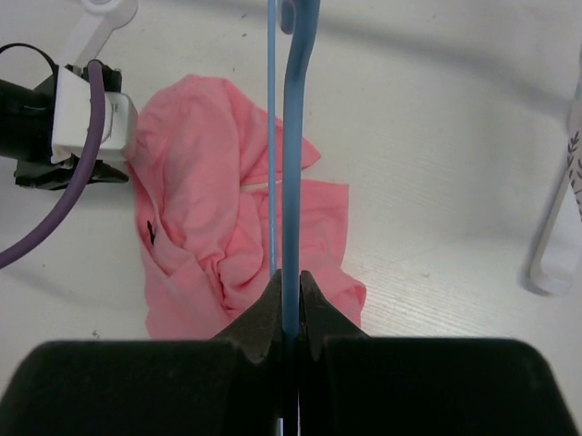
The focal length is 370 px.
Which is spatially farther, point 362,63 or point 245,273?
point 362,63

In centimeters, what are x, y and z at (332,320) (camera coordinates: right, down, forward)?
(1.0, 2.6, 9.1)

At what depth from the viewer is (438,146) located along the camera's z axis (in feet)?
1.223

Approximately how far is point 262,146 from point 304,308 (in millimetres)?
292

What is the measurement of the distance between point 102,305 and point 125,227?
8.3 centimetres

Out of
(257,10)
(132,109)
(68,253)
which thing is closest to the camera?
(132,109)

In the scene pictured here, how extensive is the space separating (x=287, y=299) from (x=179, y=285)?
229 mm

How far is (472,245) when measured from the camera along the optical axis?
346 millimetres

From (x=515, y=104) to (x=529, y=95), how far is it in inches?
0.72

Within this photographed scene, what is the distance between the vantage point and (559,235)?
0.323 meters

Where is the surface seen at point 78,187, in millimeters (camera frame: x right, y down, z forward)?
(-121, -18, 207)

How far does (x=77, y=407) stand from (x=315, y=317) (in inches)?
2.66

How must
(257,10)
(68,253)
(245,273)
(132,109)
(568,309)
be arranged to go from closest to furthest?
(132,109), (245,273), (568,309), (68,253), (257,10)

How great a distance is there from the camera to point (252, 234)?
1.071ft

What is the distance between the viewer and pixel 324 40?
1.366ft

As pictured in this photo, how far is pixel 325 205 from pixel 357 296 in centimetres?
9.4

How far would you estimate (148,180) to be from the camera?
1.256 feet

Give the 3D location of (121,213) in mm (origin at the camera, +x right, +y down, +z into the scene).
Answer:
(-183, -4, 394)

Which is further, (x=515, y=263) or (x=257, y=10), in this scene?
(x=257, y=10)

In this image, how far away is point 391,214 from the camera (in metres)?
0.361

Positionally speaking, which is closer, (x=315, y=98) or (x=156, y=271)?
(x=156, y=271)

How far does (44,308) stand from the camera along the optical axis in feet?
1.240

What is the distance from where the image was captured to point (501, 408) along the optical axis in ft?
0.097
